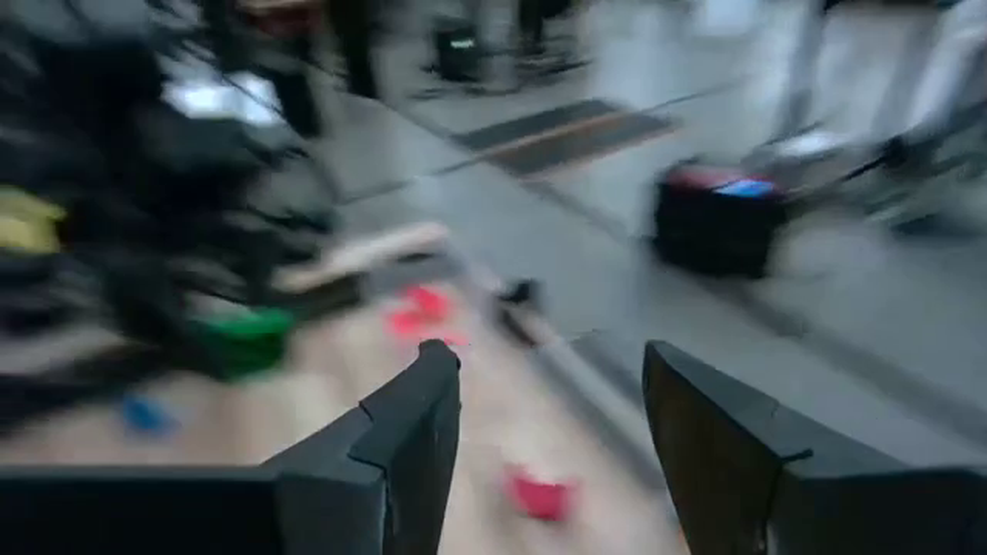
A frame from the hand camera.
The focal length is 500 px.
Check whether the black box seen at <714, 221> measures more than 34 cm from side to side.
Yep
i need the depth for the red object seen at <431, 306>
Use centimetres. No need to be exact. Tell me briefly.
Along the camera's viewing axis, the red object seen at <431, 306> is 68 cm out.
